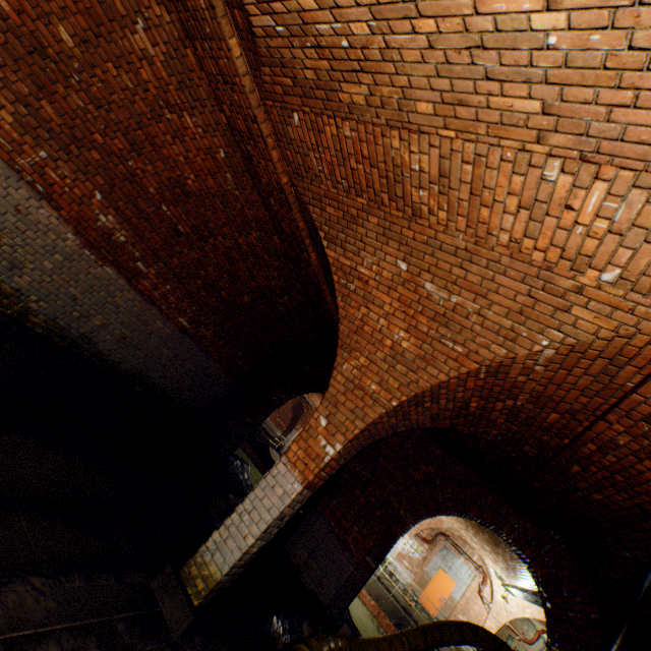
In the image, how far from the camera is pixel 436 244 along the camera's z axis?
10.3 ft

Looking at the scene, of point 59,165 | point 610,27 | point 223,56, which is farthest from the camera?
point 59,165

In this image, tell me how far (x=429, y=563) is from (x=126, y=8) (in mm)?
24152

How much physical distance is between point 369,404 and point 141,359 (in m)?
5.64

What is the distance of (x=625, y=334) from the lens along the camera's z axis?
7.72 feet

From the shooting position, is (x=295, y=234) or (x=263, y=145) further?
(x=295, y=234)

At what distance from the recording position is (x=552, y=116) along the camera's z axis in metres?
1.78

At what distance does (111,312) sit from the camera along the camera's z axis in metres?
6.27

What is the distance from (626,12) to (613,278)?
154 cm

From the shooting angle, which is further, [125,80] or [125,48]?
[125,80]

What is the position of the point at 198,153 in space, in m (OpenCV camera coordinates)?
(-1.96, -2.67, 5.04)

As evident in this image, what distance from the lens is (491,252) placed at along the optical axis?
2775mm

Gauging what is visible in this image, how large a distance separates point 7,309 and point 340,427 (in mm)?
5560

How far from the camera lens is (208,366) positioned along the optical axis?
8.62 metres

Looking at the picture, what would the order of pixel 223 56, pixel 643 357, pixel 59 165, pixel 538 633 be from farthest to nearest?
pixel 538 633, pixel 59 165, pixel 223 56, pixel 643 357

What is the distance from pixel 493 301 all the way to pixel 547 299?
1.42 ft

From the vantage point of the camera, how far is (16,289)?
512 centimetres

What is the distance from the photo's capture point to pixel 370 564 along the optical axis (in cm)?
718

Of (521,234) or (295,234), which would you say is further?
(295,234)

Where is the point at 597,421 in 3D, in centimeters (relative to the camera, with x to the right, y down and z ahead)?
(263, 93, 314)

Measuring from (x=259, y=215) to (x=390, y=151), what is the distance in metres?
3.43

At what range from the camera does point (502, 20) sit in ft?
4.88

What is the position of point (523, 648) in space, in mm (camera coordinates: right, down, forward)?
(13733, 22417, 22594)
